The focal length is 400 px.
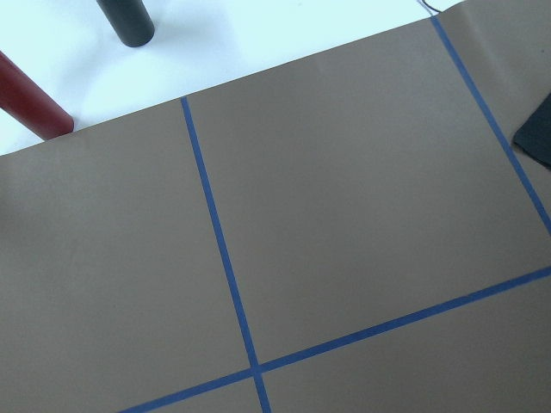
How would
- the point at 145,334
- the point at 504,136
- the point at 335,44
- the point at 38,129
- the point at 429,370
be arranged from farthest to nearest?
the point at 335,44 → the point at 38,129 → the point at 504,136 → the point at 145,334 → the point at 429,370

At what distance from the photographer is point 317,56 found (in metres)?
0.611

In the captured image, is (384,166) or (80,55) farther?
(80,55)

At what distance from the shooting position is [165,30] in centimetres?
78.4

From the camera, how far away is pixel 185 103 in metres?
0.607

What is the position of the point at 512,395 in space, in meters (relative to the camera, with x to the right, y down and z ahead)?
(0.266, 0.210, 0.448)

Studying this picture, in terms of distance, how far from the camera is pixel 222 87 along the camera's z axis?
60.9cm

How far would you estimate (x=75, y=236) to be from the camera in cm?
55.4

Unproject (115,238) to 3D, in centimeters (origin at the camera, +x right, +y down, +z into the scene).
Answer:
(-21.9, 4.1, 54.8)

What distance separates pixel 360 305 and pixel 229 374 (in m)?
0.179

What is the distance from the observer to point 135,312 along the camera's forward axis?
1.686 ft

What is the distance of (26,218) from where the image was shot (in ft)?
1.867

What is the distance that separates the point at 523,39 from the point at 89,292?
71.3 centimetres

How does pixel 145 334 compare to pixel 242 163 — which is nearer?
pixel 145 334

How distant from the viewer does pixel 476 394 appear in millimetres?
452

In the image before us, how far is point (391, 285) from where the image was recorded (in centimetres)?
49.7

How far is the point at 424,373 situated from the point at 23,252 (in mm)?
544

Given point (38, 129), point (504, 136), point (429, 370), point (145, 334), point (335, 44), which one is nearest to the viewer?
point (429, 370)

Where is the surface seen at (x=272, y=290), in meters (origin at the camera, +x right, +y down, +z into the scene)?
(-0.004, 0.104, 0.508)

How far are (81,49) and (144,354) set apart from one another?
605mm

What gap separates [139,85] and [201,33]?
0.524 ft

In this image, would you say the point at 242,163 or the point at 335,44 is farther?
the point at 335,44

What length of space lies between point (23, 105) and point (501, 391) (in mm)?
746
